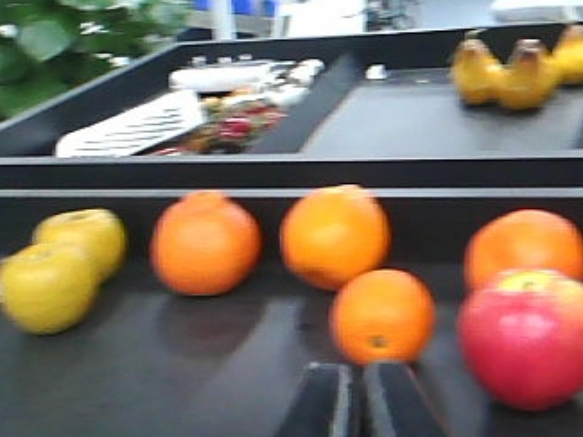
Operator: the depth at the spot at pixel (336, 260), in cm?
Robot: Maybe 77.3 cm.
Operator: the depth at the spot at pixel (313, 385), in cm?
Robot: Maybe 12.0 cm.
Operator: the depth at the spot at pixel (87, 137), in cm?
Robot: Maybe 135.3 cm.
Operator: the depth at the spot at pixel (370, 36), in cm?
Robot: Maybe 158.2 cm.
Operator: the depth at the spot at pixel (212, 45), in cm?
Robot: Maybe 169.7 cm.
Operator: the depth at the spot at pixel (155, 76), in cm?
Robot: Maybe 163.7 cm.
